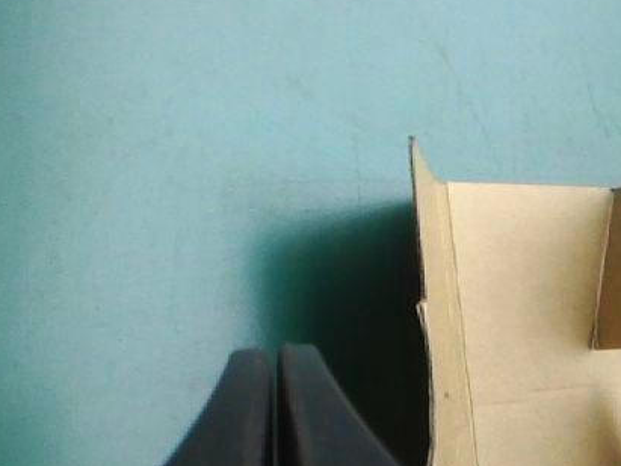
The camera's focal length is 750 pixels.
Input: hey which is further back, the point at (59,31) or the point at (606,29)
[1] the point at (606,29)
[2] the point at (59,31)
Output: 1
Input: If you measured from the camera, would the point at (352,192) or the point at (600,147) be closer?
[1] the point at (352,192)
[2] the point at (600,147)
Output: 1
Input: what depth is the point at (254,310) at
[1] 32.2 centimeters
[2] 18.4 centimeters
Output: 1
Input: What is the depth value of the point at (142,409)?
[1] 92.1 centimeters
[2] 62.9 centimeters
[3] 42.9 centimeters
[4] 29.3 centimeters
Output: 4
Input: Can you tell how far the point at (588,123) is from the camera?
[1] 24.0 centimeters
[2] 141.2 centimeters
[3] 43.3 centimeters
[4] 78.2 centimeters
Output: 3
